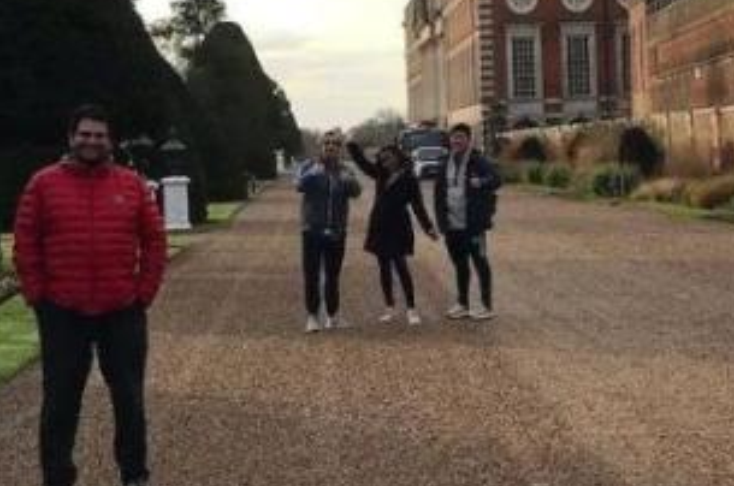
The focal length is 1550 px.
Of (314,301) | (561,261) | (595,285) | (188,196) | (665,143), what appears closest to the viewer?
(314,301)

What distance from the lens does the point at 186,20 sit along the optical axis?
196 feet

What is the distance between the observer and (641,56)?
65.2m

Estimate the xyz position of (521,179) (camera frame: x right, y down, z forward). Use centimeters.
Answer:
(594, -246, 5943)

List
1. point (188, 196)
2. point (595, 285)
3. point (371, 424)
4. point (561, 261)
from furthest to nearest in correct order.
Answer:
1. point (188, 196)
2. point (561, 261)
3. point (595, 285)
4. point (371, 424)

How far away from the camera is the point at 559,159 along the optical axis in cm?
5664

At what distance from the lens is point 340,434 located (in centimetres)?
901

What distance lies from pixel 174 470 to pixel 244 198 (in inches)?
1720

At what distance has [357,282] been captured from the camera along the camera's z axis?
62.0 feet

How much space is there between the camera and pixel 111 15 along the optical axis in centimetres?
2170

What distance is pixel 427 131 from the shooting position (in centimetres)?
6787

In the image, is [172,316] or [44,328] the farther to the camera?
[172,316]

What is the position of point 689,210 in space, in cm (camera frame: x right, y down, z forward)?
(719, -72, 3429)

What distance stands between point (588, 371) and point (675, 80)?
155ft

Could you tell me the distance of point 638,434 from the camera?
8692mm

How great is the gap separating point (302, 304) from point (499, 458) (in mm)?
8734

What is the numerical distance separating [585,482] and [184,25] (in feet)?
176

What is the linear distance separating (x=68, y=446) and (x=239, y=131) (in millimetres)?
49226

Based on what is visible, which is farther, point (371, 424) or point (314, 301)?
point (314, 301)

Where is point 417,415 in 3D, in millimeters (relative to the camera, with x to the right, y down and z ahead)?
(313, 1061, 9565)

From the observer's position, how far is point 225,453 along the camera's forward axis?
8.58 m

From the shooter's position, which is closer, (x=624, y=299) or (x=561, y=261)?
(x=624, y=299)

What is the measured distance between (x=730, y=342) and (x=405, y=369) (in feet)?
9.35
